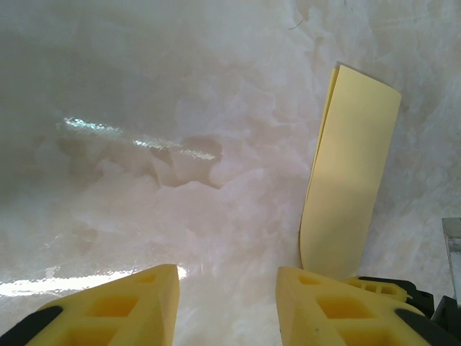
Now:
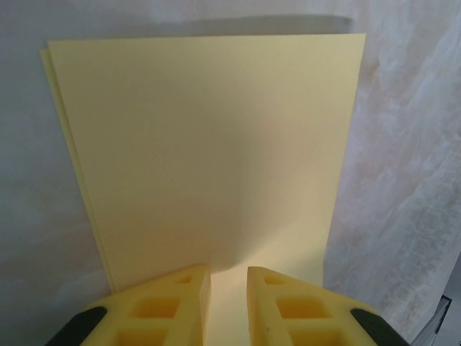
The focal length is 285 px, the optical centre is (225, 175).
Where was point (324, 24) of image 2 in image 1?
[392, 82]
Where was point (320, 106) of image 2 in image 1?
[386, 114]
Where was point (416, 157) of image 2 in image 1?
[423, 172]
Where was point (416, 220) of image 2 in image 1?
[421, 223]
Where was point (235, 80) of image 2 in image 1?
[366, 91]
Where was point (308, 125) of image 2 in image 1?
[381, 120]
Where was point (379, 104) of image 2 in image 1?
[407, 127]
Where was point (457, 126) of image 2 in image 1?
[446, 166]
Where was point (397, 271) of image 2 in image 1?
[408, 261]
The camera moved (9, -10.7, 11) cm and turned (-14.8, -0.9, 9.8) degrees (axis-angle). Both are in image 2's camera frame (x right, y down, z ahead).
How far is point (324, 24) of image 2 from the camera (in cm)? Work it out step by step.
In image 1: (392, 82)
Lens distortion: small
Without the rotation = (392, 82) rotated by (14.8, 0.9, -9.8) degrees = (395, -44)
Parallax in x = 395 − 324 = 71 px
Pixels from centre = 395 − 225 = 170 px
Depth = (focal length × move right − pixels from centre × move ahead) ÷ parallax = (285 × 9 − 170 × 11) ÷ 71 = (2565 − 1870) ÷ 71 = 695 ÷ 71 = 9.8 cm
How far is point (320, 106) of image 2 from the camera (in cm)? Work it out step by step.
In image 1: (386, 114)
Lens distortion: small
Without the rotation = (386, 114) rotated by (14.8, 0.9, -9.8) degrees = (389, -2)
Parallax in y = -2 − 106 = -108 px
Pixels from centre = -2 − 175 = -177 px
Depth = (focal length × move down − pixels from centre × move ahead) ÷ parallax = (285 × (-10.7) − (-177) × 11) ÷ (-108) = (-3049.5 − (-1947)) ÷ (-108) = -1102.5 ÷ (-108) = 10.2 cm
